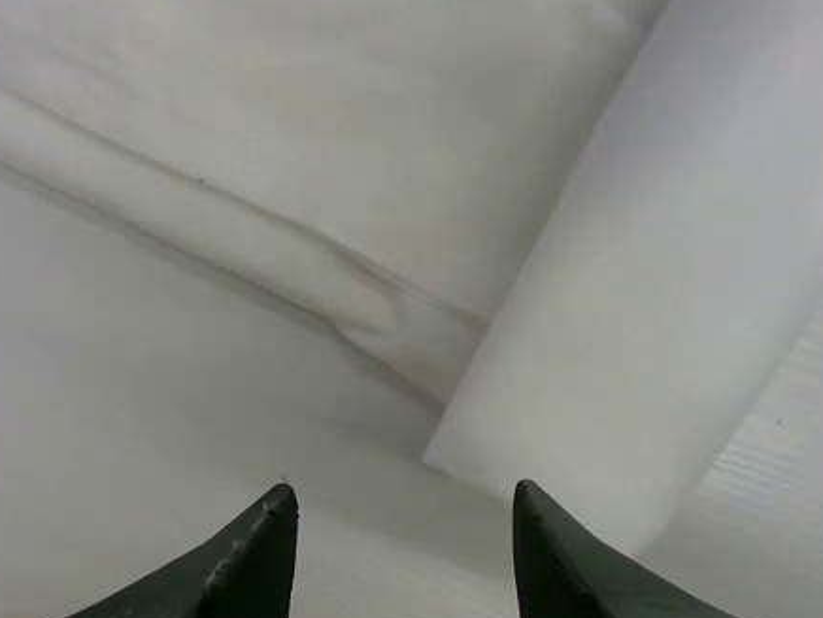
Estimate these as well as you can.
What is the remaining forward travel for the fingers to reach the cloth at column 352, row 127?
Approx. 4.6 inches.
Side of the cloth at column 352, row 127 with respect to the end effector: left or right?
Left for the cloth at column 352, row 127.
